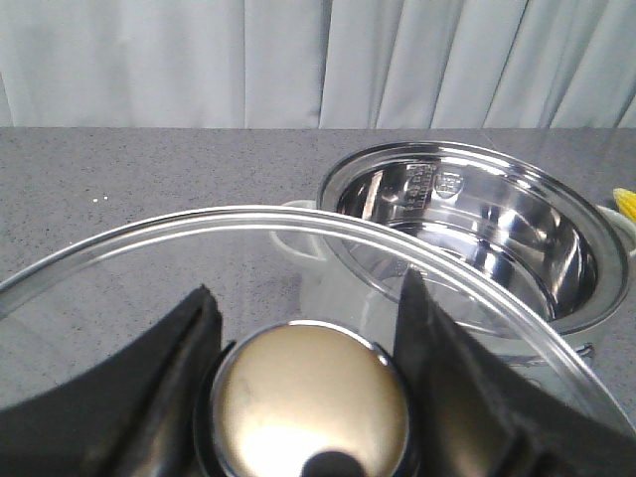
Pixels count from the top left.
Q1. Is the spot at (497, 271) nearer than 0.91 m to the camera or not? Return a boolean.
A1. true

Q2. Is it the polished metal knob near (310, 398) or the spot at (302, 200) that's farther from the camera?
A2. the spot at (302, 200)

Q3. Find the distance between the spot at (333, 349) and the camera. I need it in meters.
A3. 0.104 m

Q4. Judging by depth only, is the spot at (214, 338) nearer to the viewer than the spot at (454, 34)? Return a boolean.
A4. true

Q5. Do you think the spot at (336, 57) or the spot at (217, 447) is closer to the camera?
A5. the spot at (217, 447)

Q6. Could you work out the distance between the polished metal knob near (310, 398) and the spot at (333, 349) (meters)?
A6. 0.012 m

